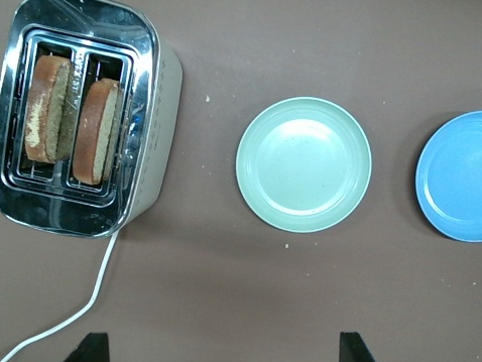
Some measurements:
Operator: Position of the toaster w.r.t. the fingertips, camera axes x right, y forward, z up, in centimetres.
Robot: -13.1, 22.5, 21.4
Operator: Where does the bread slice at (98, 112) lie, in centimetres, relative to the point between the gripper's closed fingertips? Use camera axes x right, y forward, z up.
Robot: -12.9, 19.4, 13.6
